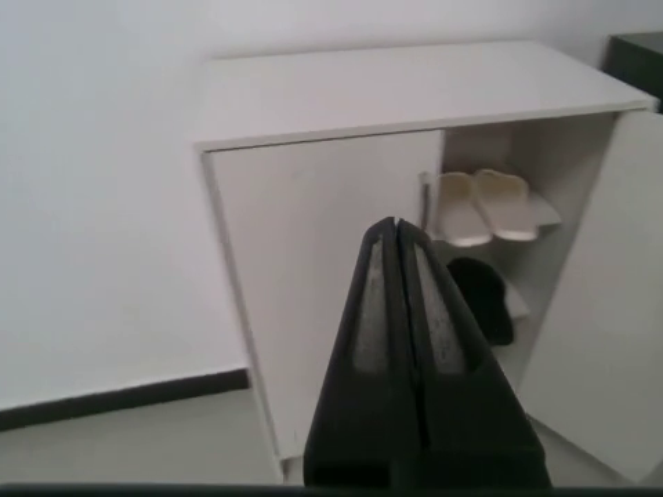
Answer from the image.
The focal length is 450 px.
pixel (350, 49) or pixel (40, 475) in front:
pixel (350, 49)
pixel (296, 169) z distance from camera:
49.9 centimeters
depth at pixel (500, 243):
96.0 centimeters
